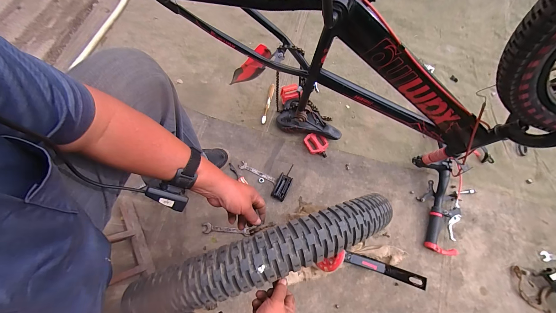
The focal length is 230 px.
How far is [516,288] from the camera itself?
27.22 inches

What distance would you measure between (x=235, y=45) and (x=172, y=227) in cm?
57.1

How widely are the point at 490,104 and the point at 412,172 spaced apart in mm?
419

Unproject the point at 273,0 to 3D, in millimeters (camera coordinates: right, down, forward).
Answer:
(-8, -276, 414)

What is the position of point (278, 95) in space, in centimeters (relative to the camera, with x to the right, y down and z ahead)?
(0.2, -21.5, 82.3)

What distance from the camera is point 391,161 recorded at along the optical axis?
2.672 ft

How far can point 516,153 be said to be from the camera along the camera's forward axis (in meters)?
0.811

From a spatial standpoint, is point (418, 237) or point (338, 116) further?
point (338, 116)

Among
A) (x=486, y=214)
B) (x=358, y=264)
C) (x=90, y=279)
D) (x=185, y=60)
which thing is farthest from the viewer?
(x=185, y=60)

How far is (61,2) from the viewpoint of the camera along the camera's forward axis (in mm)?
938

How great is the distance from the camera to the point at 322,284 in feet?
2.293

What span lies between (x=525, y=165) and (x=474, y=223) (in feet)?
0.958

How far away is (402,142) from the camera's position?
83.7 cm

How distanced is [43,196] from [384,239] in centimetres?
78.8

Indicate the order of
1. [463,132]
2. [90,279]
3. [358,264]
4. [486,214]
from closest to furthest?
[90,279]
[463,132]
[358,264]
[486,214]

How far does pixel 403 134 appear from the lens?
2.763ft

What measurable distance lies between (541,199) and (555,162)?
153 mm

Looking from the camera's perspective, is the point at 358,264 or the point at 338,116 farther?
the point at 338,116

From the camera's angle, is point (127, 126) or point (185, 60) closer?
point (127, 126)

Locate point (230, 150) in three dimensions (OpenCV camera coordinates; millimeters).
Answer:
(-167, -20, 826)

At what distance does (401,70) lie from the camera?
45.6 cm

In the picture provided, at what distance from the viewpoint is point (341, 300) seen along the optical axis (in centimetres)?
68.7

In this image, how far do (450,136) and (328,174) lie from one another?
0.353m
